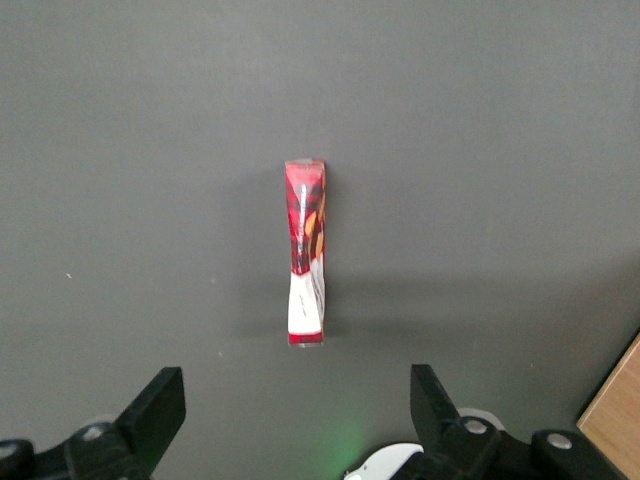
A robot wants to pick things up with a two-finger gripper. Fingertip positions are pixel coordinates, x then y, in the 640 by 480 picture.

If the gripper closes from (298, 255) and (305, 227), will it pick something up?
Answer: No

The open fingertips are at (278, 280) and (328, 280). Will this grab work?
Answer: Yes

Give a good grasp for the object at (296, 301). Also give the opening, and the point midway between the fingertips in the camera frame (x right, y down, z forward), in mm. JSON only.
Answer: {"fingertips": [[284, 254], [318, 254]], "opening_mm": 39, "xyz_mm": [-25, 11, 448]}

